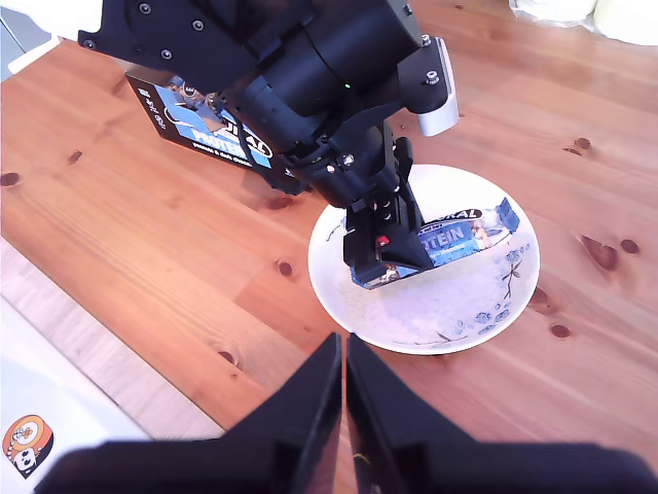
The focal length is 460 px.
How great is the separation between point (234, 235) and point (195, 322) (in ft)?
0.331

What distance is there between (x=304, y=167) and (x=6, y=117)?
0.591 m

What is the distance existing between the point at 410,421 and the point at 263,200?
43.9 cm

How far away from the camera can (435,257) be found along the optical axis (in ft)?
1.245

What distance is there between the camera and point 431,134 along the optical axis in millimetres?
275

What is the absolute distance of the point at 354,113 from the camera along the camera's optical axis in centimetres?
26.8

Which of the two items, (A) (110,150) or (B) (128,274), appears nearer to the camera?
(B) (128,274)

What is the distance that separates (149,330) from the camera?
43.3 centimetres

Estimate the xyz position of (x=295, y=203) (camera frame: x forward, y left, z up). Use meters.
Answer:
(0.496, 0.043, 0.049)

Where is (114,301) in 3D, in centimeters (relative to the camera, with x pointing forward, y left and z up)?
(45.7, 21.7, -5.0)

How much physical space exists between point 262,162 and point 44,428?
0.310m

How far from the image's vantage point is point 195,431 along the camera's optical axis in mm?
375

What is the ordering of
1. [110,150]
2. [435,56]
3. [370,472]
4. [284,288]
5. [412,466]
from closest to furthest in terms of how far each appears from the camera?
[412,466] → [370,472] → [435,56] → [284,288] → [110,150]

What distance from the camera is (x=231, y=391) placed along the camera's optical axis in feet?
1.279

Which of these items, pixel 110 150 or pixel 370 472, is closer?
pixel 370 472

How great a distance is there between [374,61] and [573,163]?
32.3cm

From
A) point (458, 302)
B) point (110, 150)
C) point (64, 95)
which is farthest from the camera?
point (64, 95)

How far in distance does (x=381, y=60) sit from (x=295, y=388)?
19.4 centimetres

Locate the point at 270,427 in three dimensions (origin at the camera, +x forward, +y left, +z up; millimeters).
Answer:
(82, 11, -31)

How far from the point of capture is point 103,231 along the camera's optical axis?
1.676 feet

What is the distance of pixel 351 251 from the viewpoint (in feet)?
1.032

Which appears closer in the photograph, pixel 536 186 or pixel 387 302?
pixel 387 302

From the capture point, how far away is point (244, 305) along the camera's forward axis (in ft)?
1.426
